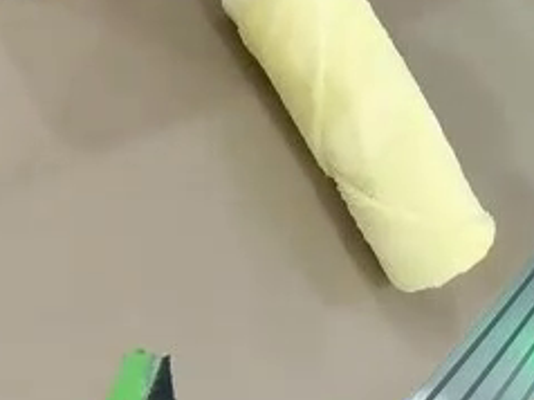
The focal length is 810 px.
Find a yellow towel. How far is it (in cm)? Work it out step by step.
Pixel: (360, 111)
Endpoints: (312, 149), (415, 85)
Size in the image = sqrt((415 - 312)**2 + (149 - 85)**2) = 121 px
Actual size ~ 7.5 cm
Distance = focal length * actual size / size in the image = 810 * 7.5 / 121 = 50.2 cm
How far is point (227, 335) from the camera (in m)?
0.415
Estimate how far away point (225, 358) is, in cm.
40.8
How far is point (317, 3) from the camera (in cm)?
48.0
